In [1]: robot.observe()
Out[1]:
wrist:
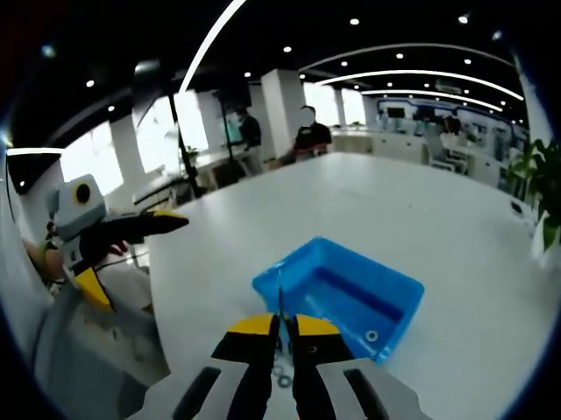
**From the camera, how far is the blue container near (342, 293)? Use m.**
0.23m

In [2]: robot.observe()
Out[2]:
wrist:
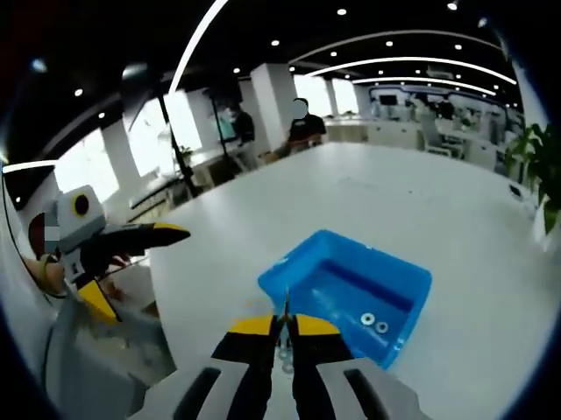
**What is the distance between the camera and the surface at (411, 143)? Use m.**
1.83m

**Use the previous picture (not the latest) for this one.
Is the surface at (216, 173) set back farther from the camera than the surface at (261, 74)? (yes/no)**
no

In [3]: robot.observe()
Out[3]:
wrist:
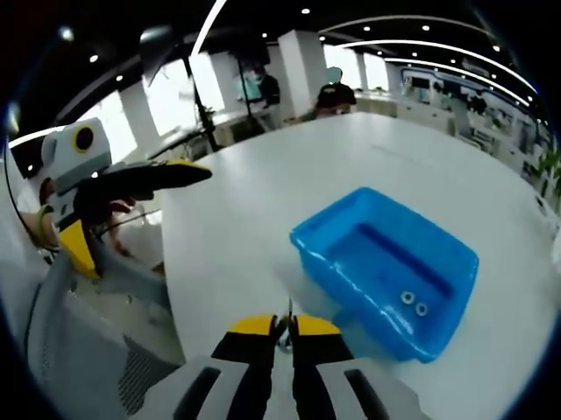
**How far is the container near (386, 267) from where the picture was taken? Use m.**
0.18m

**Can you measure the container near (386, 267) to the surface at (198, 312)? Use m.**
0.22m

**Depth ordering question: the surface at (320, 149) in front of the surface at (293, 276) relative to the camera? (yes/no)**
no

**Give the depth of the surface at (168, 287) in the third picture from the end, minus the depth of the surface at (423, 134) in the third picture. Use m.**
-0.25m

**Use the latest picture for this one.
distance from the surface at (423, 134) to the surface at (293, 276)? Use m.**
0.80m

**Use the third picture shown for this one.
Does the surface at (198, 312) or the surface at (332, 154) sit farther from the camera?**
the surface at (332, 154)

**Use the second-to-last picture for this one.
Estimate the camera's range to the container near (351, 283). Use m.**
0.23m

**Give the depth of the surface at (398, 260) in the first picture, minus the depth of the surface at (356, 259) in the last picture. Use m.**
0.06m

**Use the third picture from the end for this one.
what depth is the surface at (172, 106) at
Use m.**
0.67m

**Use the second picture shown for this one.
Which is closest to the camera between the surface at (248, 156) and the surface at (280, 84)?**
the surface at (248, 156)

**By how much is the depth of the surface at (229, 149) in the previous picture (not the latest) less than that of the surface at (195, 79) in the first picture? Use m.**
0.67m

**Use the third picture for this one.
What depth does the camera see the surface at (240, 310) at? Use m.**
0.18m

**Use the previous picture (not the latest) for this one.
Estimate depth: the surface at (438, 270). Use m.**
0.20m

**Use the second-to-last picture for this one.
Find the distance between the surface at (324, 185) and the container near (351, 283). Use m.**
0.36m

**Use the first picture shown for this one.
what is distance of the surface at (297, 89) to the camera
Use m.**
3.28m

